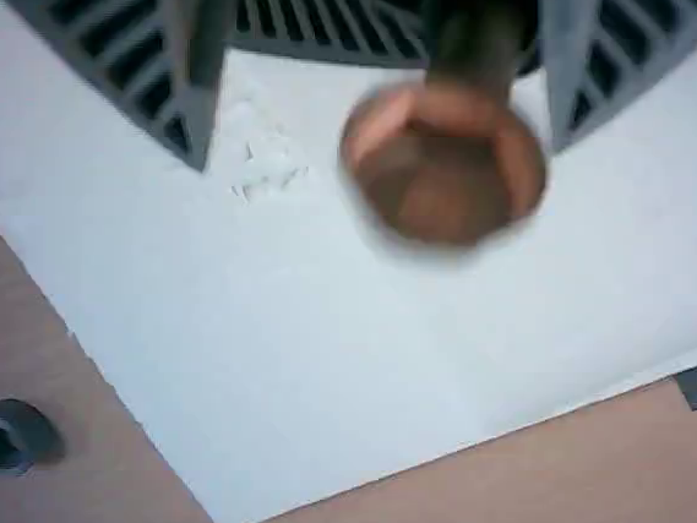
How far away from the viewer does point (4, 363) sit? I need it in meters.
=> ~0.287 meters
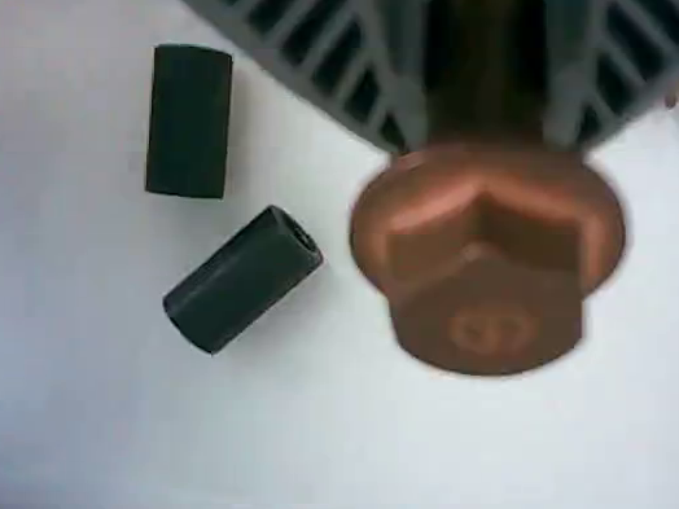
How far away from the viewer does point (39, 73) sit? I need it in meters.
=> ~0.251 meters
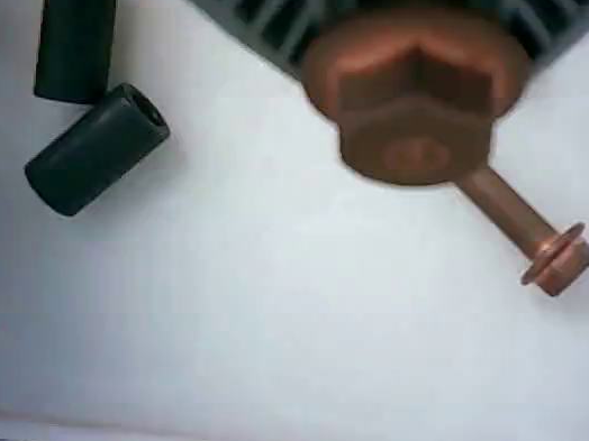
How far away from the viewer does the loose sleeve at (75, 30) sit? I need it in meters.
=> ~0.212 meters
